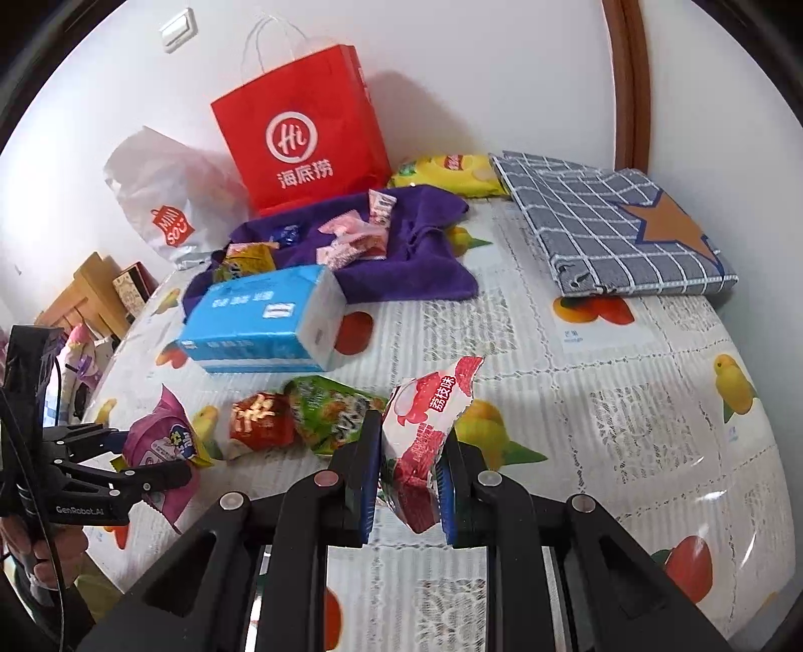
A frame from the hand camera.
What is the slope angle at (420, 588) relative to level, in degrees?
0
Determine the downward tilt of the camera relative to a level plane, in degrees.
45
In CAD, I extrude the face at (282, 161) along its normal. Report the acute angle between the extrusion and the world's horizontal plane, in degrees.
0
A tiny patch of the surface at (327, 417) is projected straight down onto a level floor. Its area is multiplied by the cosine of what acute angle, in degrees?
73
